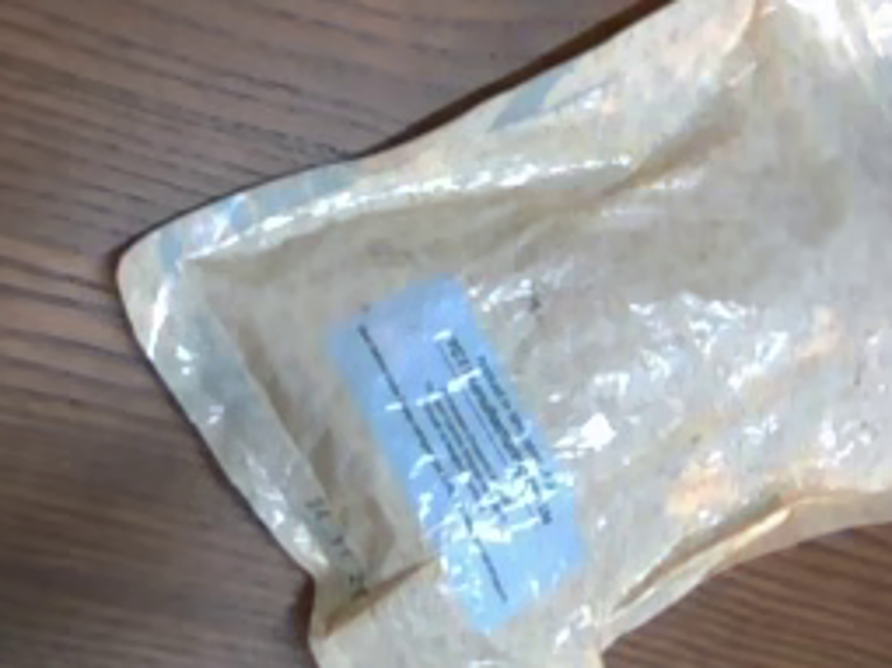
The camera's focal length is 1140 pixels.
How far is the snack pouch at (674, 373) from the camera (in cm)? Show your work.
Actual span ≈ 13.0 cm
Endpoints: (527, 80), (762, 549)
Span in the image = √((762 - 527)² + (549 - 80)²) = 525 px
Distance = focal length · actual span / span in the image = 1140 · 13.0 / 525 = 28.2 cm
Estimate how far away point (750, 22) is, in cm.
27.9
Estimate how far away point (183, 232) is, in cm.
26.1
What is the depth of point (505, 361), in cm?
25.5
